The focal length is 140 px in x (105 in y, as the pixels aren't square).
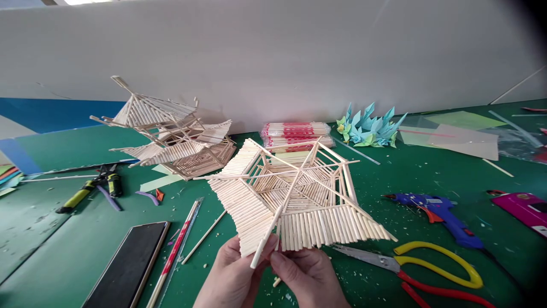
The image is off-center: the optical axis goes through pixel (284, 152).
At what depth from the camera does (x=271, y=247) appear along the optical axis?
0.149 metres

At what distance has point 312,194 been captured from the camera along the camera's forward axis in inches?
12.39

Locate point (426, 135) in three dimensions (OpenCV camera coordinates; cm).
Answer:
(49.5, -7.8, 47.0)

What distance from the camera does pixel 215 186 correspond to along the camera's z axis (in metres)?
0.224

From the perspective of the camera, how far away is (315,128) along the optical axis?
0.451 metres

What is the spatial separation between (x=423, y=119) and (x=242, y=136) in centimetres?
73.7

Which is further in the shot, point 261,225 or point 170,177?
point 170,177

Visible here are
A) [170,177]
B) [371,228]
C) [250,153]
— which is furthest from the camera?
[170,177]

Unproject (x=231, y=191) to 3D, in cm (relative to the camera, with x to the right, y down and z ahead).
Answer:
(-8.4, 8.3, 21.5)

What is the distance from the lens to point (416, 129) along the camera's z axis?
50.3 centimetres

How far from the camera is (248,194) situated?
20.8 cm

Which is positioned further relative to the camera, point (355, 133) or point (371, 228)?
point (355, 133)

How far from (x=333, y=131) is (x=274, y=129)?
0.762 feet

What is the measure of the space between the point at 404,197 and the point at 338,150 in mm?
217

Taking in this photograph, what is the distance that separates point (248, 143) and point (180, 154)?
15.9 centimetres

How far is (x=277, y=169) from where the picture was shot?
0.382 m

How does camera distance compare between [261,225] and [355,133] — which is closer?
[261,225]

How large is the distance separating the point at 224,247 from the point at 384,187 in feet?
1.171

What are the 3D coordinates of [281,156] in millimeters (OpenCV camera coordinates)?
(-8, 16, 421)

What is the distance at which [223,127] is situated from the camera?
0.385 metres

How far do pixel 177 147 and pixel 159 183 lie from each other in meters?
0.173

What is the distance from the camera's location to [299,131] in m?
0.438

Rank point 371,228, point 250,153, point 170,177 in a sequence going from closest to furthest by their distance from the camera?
point 371,228, point 250,153, point 170,177
